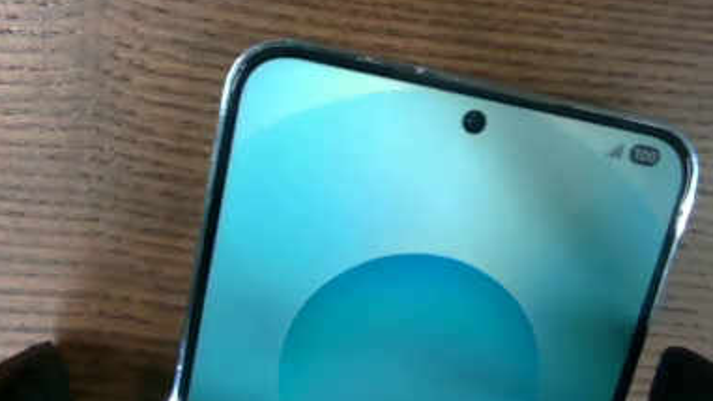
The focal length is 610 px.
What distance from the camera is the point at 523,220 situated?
3.58 inches

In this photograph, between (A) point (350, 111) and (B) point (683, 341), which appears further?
(B) point (683, 341)

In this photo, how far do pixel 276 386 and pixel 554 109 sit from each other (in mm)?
60

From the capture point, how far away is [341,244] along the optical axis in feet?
0.298

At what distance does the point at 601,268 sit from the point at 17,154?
0.091m

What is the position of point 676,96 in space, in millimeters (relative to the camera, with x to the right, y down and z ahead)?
(52, -17, 96)

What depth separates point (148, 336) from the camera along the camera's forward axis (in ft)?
0.334

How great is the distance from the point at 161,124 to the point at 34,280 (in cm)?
3.3

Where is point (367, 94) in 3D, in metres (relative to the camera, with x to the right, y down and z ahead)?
(0.002, -0.015, 0.086)

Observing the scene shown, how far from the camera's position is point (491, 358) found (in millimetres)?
96

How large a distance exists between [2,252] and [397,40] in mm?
70

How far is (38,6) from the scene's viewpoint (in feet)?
0.288

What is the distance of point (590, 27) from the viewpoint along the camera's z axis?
93 millimetres

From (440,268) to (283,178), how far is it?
2.7 cm

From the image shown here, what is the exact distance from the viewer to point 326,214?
0.294ft

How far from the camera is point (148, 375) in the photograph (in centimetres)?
10.4

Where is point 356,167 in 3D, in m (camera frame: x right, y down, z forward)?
(0.000, -0.005, 0.088)

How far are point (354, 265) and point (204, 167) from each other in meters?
0.028

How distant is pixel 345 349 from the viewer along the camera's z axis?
95 mm
